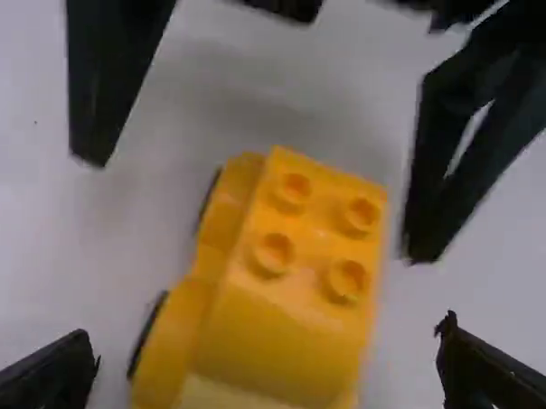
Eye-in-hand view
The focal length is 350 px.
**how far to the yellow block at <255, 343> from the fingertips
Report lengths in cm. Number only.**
2.2

